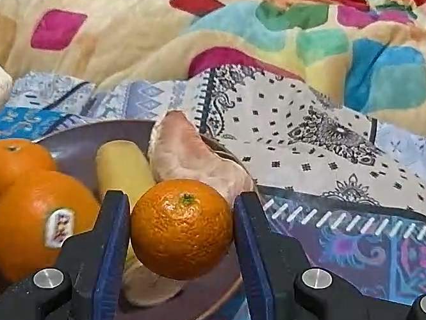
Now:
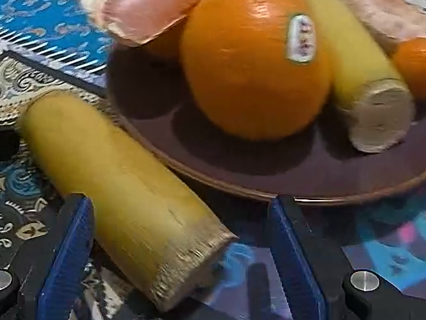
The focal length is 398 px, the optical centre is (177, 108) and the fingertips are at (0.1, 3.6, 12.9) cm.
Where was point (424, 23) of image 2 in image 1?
[222, 173]
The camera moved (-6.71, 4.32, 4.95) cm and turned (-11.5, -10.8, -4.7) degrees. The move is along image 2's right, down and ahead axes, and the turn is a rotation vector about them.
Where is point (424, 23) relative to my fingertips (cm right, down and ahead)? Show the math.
Same point in image 1: (222, 173)
Lens distortion: too large to triangulate
Depth ≈ 18.8 cm
Right of the camera ≈ 13.9 cm
Down from the camera ≈ -4.8 cm
From the fingertips = (right, down, depth) - fingertips = (13.9, -4.8, 18.8) - (0.1, 3.6, 12.9) = (13.8, -8.4, 5.9) cm
Between the fingers? no
